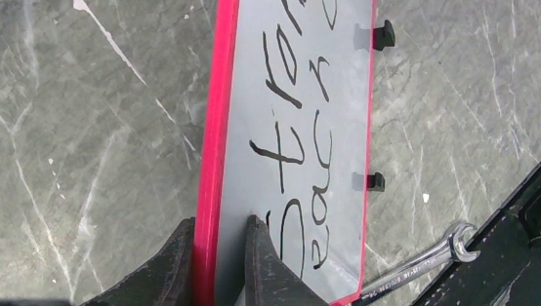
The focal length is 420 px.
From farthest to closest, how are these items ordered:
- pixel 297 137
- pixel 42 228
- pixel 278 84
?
pixel 42 228, pixel 297 137, pixel 278 84

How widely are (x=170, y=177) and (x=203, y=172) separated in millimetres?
250

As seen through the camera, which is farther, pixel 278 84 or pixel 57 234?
pixel 57 234

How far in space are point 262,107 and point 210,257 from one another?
0.199 feet

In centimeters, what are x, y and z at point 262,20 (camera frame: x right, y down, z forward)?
(-0.3, -4.6, 15.2)

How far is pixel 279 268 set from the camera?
0.10 metres

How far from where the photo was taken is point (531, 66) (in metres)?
0.55

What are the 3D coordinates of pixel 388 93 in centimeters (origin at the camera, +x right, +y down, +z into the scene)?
(12.3, -6.3, 45.9)

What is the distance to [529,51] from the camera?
549 millimetres

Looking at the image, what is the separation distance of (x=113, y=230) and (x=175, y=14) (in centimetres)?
19.9

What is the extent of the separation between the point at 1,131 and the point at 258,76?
0.26m

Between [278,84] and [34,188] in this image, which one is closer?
[278,84]

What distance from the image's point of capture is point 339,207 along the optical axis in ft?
0.94

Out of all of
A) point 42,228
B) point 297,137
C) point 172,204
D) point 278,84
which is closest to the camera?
point 278,84

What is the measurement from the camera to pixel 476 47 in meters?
0.52

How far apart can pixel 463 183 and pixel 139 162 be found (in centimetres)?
35.2

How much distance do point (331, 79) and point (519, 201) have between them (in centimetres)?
36.8

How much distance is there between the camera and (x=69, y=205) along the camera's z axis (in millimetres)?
326

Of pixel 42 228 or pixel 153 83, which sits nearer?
pixel 42 228

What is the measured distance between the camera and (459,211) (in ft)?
1.55

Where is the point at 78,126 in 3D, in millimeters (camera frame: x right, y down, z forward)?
(-157, -22, 337)

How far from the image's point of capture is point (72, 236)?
0.32 metres

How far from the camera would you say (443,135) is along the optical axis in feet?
1.57
